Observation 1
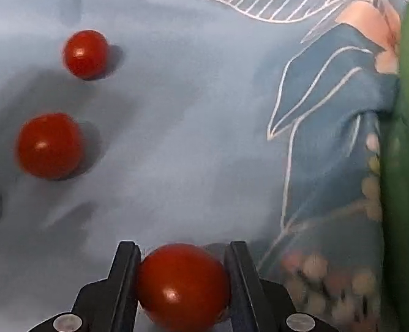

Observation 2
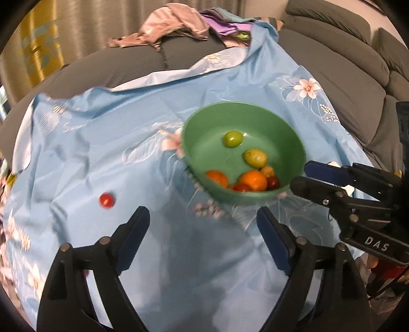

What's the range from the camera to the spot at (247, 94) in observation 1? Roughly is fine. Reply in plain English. 19 centimeters.
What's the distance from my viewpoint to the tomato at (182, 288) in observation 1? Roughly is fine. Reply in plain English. Roughly 10 centimeters from the viewpoint.
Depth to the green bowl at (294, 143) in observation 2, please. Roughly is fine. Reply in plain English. Looks like 25 centimeters.
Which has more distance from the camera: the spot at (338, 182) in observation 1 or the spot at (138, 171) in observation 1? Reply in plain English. The spot at (138, 171) in observation 1 lies farther out.
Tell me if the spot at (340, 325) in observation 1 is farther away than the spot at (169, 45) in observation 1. No.
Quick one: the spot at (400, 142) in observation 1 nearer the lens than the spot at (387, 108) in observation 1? Yes.
